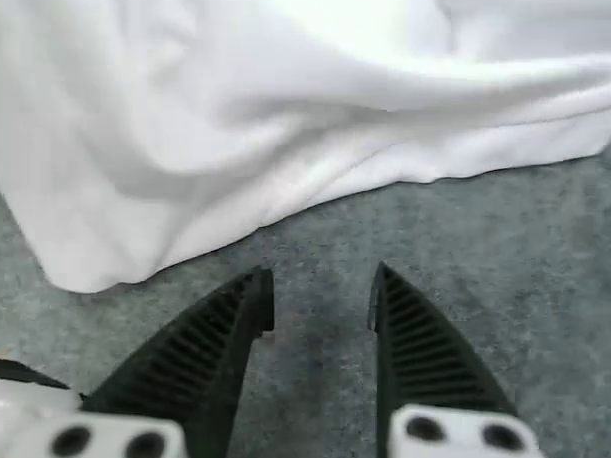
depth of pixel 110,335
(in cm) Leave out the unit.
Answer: 17.9
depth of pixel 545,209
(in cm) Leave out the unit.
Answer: 16.4
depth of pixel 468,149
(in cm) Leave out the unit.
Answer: 16.1
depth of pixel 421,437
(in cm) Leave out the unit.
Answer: 7.8
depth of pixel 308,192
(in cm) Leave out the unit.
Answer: 16.6
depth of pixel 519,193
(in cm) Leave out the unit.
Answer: 16.3
